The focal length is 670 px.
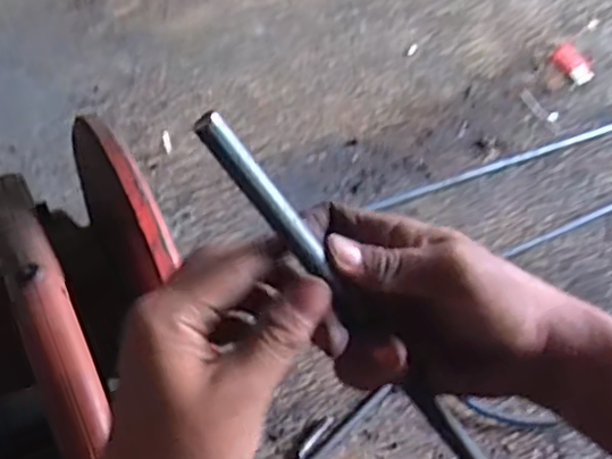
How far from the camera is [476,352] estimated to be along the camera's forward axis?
1.016 feet

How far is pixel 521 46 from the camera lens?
1324mm

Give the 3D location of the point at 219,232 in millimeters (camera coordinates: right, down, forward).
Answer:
(-132, 5, 1009)

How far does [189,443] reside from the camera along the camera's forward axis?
23.8 cm

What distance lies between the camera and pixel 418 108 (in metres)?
1.203

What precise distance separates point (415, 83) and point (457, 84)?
7.3 cm

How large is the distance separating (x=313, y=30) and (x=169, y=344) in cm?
115.2

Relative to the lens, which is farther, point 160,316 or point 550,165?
point 550,165

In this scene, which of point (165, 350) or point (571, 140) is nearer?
point (165, 350)

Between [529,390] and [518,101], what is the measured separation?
1.002 meters

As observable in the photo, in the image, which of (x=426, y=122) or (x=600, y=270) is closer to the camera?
(x=600, y=270)

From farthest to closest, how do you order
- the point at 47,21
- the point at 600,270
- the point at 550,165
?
the point at 47,21 → the point at 550,165 → the point at 600,270

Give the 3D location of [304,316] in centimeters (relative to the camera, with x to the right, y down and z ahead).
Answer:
(-0.1, 3.5, 26.6)

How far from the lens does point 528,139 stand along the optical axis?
1.177 metres

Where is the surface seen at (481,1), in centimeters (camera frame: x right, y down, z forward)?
(34.8, -45.6, 143.4)

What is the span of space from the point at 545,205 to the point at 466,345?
0.829 metres

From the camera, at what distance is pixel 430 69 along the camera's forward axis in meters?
1.266

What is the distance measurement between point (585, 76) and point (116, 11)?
0.882 metres

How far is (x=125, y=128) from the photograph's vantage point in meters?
1.107

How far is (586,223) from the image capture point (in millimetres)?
1062

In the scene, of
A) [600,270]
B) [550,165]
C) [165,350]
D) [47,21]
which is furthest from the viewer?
[47,21]

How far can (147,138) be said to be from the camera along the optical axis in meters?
1.106

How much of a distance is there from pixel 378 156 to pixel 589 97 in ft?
1.409
